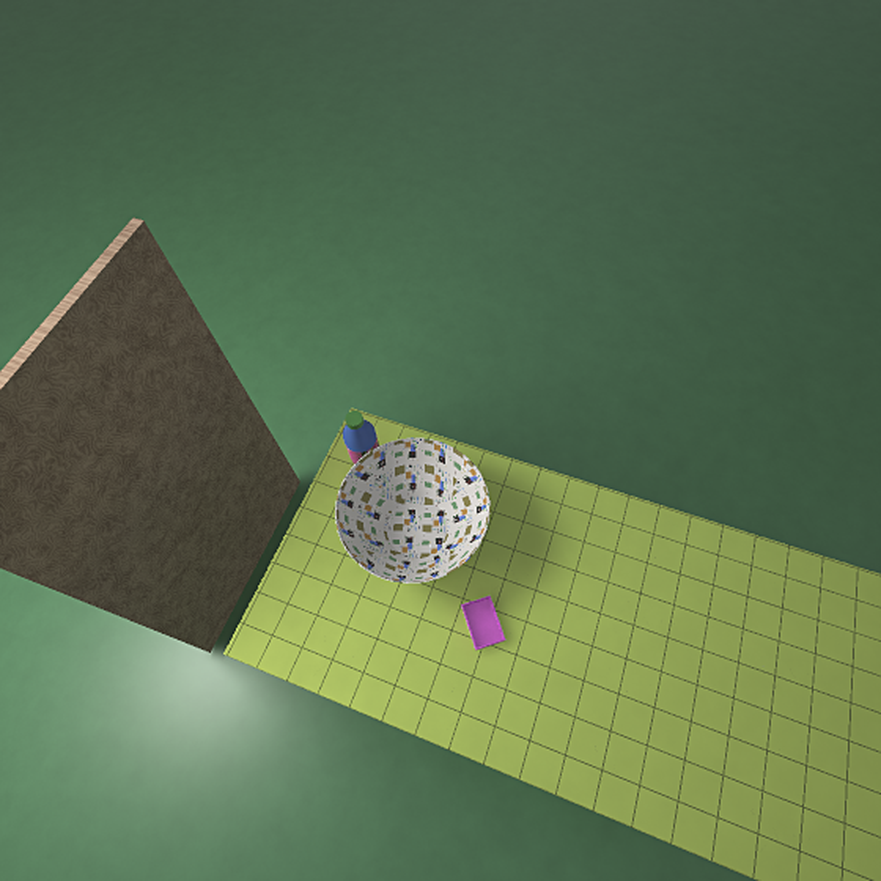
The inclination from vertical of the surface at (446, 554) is 38 deg.
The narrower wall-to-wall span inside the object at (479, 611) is 4.7 centimetres.
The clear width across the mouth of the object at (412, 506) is 25.4 centimetres.
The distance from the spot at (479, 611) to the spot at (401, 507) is 23.3 centimetres.
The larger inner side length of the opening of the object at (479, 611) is 7.1 centimetres.
